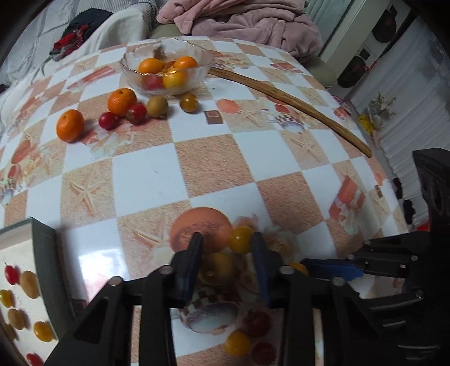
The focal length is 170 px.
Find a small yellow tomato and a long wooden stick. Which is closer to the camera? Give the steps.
Small yellow tomato: at (240, 239), depth ~ 12.6 cm
Long wooden stick: at (295, 104), depth ~ 24.2 cm
Depths: 12.6 < 24.2
Closer: small yellow tomato
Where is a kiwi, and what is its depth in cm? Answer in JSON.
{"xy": [157, 107], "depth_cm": 15.9}
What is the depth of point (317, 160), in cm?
20.8
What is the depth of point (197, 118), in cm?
18.7
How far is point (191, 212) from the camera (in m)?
0.14
